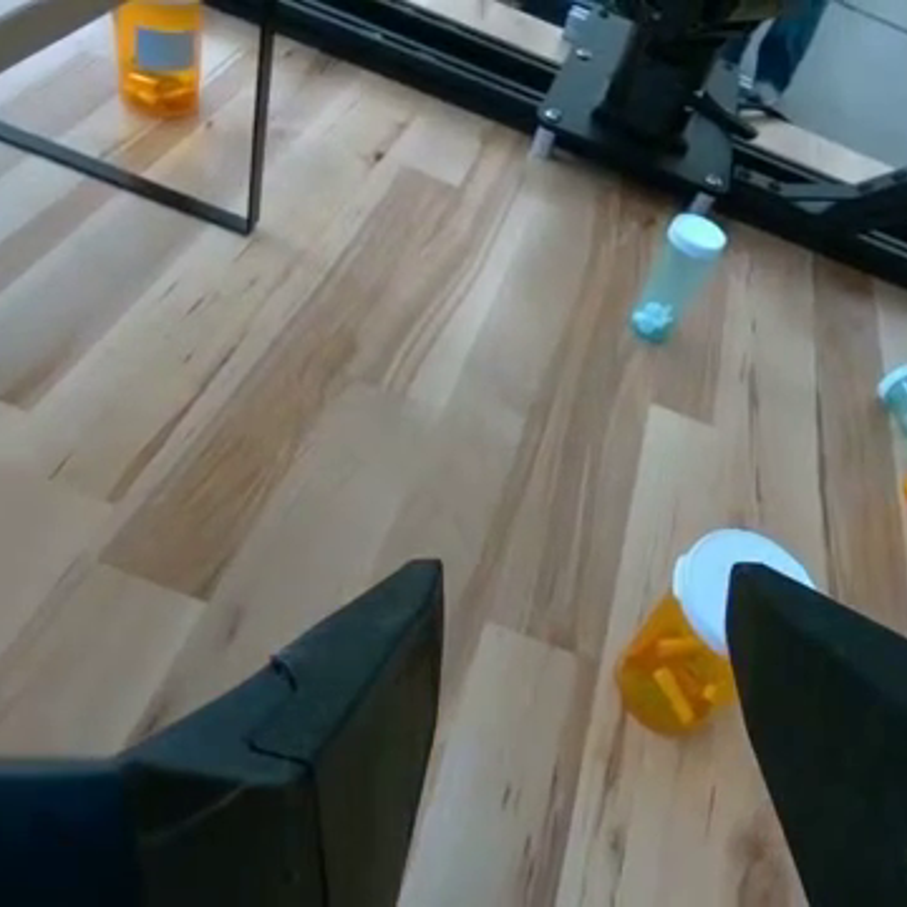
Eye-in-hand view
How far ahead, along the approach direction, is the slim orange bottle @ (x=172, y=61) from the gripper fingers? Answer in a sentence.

That'd be 13.8 inches.

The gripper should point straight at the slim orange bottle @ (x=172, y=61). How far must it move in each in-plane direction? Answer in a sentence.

Jog 7.4 inches to the left and 4.1 inches up.

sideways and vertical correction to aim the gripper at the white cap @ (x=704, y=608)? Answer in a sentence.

I'd say 1.6 inches to the right and 2.6 inches down.

